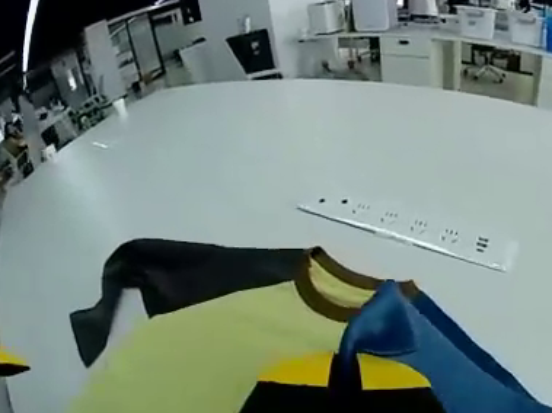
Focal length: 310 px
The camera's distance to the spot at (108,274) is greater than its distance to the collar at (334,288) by 2.5 inches.
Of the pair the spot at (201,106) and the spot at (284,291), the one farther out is the spot at (201,106).
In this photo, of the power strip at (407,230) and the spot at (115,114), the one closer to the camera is the power strip at (407,230).
